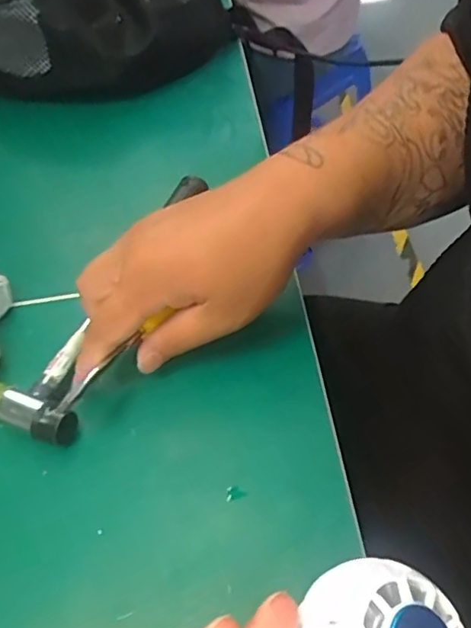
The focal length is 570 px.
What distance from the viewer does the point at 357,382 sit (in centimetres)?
39.0

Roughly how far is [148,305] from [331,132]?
15.3 centimetres

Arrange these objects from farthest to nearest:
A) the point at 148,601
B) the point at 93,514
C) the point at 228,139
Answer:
the point at 228,139 → the point at 93,514 → the point at 148,601

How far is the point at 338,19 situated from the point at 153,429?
0.892 metres

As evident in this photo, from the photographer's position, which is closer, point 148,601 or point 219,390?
point 148,601

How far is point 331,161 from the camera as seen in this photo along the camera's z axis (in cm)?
33.1

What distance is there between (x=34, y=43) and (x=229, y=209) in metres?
0.331

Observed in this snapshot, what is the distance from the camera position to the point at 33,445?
0.341m

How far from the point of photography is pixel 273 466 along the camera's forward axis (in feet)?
1.064

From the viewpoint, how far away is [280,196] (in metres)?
0.312

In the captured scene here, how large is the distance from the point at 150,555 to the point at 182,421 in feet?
0.264

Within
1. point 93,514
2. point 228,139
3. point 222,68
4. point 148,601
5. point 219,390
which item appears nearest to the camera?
point 148,601

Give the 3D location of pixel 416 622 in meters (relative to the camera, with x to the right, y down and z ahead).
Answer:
(0.062, 0.106, 0.189)

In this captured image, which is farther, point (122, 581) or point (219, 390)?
point (219, 390)

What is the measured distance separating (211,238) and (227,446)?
0.403 ft

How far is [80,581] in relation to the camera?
11.76 inches

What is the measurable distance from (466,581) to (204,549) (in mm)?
131

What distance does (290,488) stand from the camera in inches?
12.45

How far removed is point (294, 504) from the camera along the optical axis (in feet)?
1.017

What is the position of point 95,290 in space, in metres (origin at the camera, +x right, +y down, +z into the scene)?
(-0.084, -0.014, 0.349)

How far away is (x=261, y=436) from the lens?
1.104 ft

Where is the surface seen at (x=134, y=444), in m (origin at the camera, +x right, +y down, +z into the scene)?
(-0.061, 0.079, 0.344)
